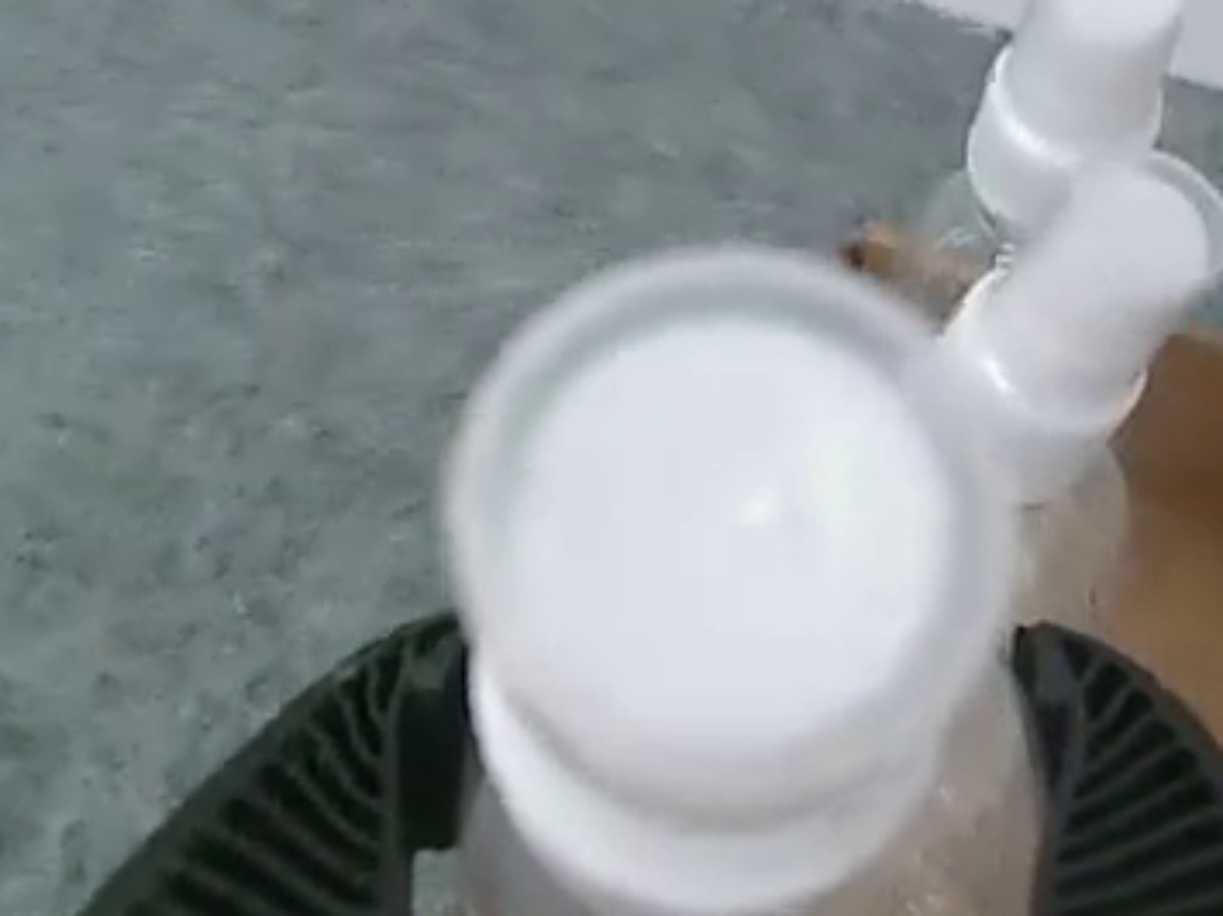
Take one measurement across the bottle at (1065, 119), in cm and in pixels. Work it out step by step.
Real span ~ 2.2 cm
Opposite edges: (985, 79), (1140, 156)
Span in pixels = sqrt((1140 - 985)**2 + (156 - 79)**2) = 173 px
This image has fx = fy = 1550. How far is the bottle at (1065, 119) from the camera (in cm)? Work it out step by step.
Depth = focal length * real span / span in pixels = 1550 * 2.2 / 173 = 19.7 cm
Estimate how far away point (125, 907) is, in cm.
8.8
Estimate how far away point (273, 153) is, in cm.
38.8
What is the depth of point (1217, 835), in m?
0.10
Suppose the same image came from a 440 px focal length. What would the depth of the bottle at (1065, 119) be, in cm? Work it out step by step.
Depth = focal length * real span / span in pixels = 440 * 2.2 / 173 = 5.6 cm
